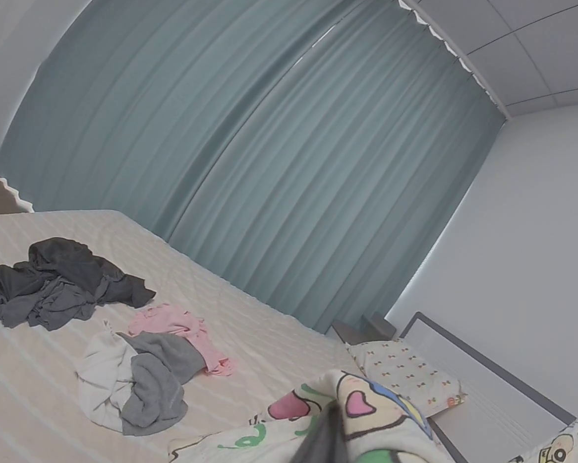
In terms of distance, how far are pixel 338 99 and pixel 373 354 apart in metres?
1.649

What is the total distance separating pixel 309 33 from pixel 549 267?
2063mm

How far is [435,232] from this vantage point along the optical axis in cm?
184.5

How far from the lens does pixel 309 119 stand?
1.651 metres

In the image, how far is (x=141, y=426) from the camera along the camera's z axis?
0.367m

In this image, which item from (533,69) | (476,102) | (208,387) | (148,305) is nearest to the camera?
(208,387)

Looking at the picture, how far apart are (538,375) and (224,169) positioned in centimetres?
196.6

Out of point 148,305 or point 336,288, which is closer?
point 148,305

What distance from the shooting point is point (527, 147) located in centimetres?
141.9

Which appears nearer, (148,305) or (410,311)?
(148,305)

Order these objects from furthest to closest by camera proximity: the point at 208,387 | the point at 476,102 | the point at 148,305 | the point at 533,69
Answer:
1. the point at 476,102
2. the point at 533,69
3. the point at 148,305
4. the point at 208,387

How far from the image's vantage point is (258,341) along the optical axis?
0.991 metres

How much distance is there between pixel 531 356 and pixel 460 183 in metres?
1.540

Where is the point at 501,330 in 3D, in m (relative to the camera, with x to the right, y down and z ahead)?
(1.021, 0.467, 0.903)

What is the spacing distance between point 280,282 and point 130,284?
109.5 cm

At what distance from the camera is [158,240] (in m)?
1.428

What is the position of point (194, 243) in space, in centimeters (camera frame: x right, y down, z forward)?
(-60.2, 6.8, 163.2)

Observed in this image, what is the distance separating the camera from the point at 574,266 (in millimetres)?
709

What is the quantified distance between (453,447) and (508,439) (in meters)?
0.265

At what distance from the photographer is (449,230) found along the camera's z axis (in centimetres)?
177.3

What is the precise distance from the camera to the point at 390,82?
5.530ft

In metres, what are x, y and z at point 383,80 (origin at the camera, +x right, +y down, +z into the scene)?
(0.630, -1.128, 1.677)
